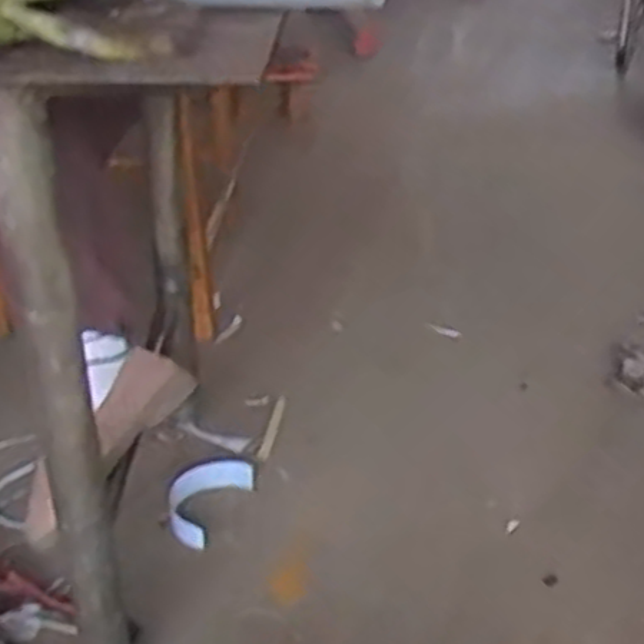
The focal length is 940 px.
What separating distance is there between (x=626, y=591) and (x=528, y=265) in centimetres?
109.0

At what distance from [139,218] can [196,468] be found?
42.5cm

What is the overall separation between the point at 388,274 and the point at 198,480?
30.08 inches

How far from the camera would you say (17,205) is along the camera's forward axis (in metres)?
0.67

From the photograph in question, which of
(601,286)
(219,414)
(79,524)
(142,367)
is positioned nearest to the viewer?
(79,524)

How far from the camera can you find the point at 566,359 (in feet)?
6.22

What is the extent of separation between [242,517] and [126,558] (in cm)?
15.3

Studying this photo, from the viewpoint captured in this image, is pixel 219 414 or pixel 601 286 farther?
pixel 601 286

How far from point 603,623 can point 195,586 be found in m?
0.45

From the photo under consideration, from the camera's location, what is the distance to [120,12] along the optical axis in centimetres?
59.1

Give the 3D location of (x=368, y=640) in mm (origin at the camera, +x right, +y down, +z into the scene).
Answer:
(50, 340, 998)

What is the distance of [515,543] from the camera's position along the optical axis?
1.11 metres

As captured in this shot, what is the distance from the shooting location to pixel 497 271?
77.47 inches

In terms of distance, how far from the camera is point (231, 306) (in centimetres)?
169.7

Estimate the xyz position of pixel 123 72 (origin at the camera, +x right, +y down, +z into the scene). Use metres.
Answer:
(-0.118, -0.149, 0.558)

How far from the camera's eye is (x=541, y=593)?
1041 mm

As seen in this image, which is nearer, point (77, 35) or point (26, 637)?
point (77, 35)

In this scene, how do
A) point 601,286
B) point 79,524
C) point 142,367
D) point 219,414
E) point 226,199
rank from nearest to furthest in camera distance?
point 79,524 < point 142,367 < point 219,414 < point 226,199 < point 601,286

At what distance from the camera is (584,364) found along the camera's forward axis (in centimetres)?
190.3

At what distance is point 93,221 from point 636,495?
79.0 centimetres

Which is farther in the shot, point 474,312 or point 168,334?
point 474,312

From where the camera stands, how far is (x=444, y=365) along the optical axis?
5.679 feet

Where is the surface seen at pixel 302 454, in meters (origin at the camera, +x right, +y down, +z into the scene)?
(-0.027, 0.183, 1.295)
